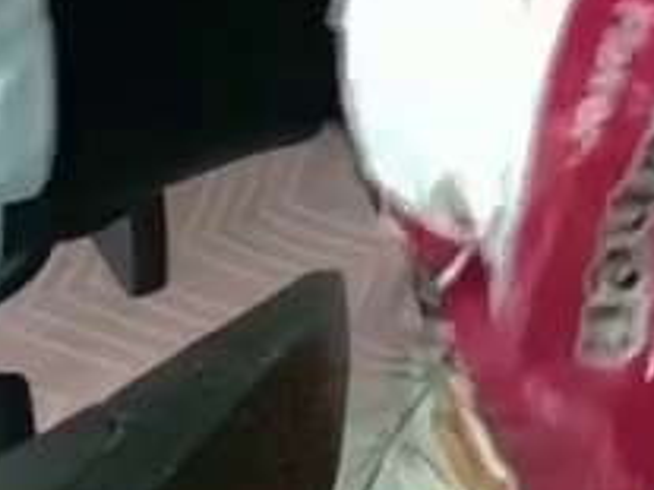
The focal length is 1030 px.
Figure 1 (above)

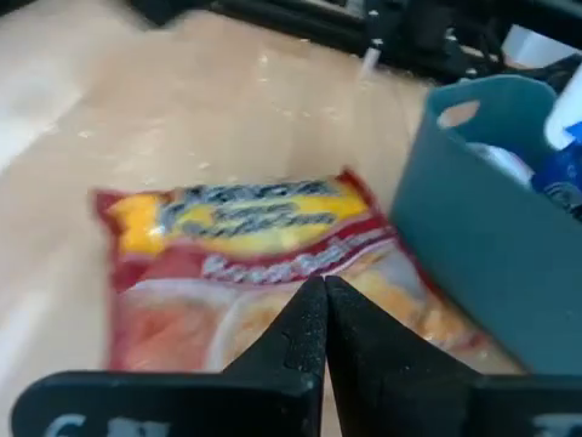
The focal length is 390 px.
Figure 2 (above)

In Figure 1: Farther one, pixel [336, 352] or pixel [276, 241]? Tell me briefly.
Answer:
Pixel [276, 241], it's more distant.
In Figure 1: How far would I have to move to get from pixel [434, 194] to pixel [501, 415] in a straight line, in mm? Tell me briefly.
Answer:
They're about 28 mm apart.
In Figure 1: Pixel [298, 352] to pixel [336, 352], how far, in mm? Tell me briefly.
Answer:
That's roughly 11 mm.
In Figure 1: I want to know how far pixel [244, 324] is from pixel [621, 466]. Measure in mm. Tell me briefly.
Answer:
Just about 55 mm.
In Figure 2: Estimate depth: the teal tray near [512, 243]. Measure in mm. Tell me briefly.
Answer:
166 mm or so.
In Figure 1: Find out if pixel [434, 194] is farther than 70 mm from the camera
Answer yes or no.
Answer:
Yes.
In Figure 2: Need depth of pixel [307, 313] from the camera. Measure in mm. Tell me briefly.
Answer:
Maybe 80 mm.
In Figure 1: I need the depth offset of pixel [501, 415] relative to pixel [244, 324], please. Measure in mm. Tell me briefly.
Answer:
About 28 mm further away.
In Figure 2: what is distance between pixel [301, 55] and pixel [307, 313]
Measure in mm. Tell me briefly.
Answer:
I'd say 372 mm.
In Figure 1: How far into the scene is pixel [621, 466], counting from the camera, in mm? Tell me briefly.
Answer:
The camera is 123 mm from pixel [621, 466].
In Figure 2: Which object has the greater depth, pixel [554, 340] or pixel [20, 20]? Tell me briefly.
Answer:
Pixel [20, 20] lies farther out.
